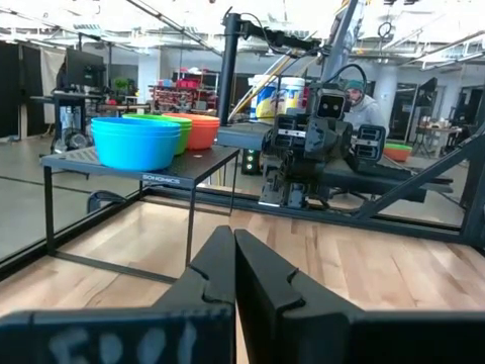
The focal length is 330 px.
Of the two, the blue bowl near x=130, y=152 and the black perforated tray near x=194, y=166, the farther is the black perforated tray.
The span of the blue bowl near x=130, y=152 along its longest direction is 10.4 centimetres.
The distance from the black perforated tray near x=194, y=166 to the blue bowl near x=130, y=152 is 11.3 centimetres.
